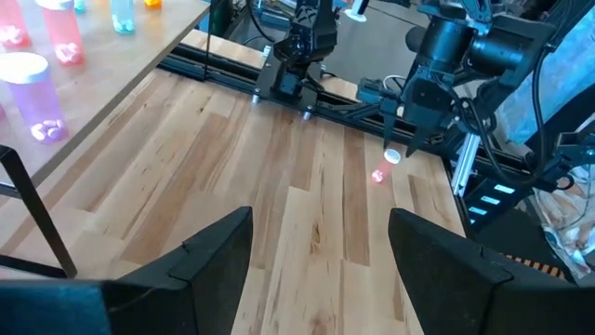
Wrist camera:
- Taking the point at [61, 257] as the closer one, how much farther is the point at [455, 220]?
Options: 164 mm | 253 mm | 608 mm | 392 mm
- 253 mm
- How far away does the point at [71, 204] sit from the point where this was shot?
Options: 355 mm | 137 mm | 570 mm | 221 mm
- 355 mm
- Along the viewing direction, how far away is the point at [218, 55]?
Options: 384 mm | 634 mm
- 634 mm
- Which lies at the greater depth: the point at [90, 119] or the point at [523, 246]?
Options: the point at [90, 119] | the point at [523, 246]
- the point at [523, 246]
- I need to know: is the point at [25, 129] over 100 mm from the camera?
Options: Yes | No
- Yes
